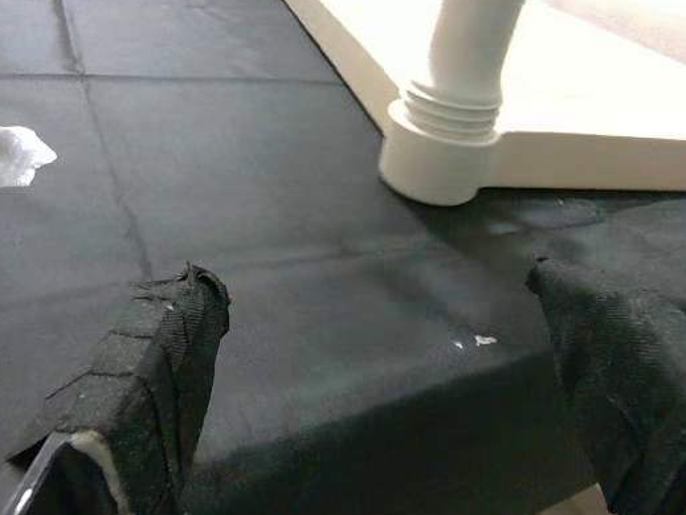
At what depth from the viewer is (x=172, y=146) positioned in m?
0.273

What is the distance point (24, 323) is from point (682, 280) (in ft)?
0.878

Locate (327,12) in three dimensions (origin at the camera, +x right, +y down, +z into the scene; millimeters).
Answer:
(-12, -199, 431)

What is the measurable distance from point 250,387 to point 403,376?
4.9 cm

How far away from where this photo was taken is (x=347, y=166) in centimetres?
29.2

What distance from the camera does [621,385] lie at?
7.6 centimetres

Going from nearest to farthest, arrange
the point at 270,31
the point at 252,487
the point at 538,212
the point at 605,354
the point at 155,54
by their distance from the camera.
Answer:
the point at 605,354
the point at 252,487
the point at 538,212
the point at 155,54
the point at 270,31

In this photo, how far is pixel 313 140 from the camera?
12.17 inches

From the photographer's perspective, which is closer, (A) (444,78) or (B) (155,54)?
(A) (444,78)

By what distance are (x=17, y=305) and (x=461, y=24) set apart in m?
0.195

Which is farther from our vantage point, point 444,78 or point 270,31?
point 270,31

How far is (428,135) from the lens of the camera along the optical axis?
0.247 metres

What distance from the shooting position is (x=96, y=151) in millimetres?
255

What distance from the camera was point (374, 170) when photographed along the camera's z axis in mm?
293

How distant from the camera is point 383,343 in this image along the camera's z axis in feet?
0.613

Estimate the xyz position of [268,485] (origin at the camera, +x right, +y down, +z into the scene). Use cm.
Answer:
(-2.0, 6.2, 14.9)

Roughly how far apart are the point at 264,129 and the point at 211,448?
207 mm

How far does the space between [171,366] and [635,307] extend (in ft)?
0.220

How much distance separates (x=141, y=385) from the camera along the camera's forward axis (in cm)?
6.7

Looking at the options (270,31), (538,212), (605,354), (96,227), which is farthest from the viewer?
(270,31)

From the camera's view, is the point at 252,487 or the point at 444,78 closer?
the point at 252,487

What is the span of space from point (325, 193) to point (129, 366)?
20.0cm

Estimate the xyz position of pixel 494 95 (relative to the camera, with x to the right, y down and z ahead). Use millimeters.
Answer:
(68, -73, 240)
